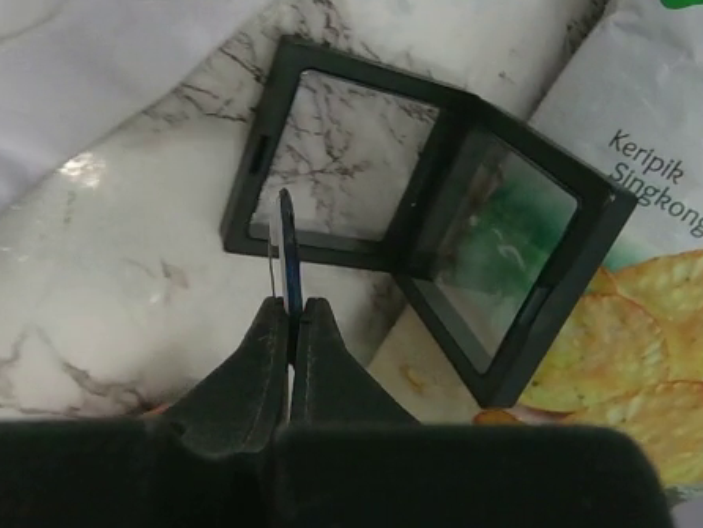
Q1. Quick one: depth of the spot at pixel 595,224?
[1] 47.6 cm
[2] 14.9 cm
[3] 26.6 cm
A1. 2

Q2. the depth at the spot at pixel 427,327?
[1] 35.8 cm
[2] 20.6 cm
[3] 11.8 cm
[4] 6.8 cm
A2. 2

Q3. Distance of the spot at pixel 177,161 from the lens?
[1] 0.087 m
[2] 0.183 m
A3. 2

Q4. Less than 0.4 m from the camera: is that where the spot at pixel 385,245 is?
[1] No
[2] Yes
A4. 2

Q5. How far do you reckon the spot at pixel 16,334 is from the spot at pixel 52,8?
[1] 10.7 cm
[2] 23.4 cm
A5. 1

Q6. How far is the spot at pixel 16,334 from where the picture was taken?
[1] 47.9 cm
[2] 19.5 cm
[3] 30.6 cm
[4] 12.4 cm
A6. 2

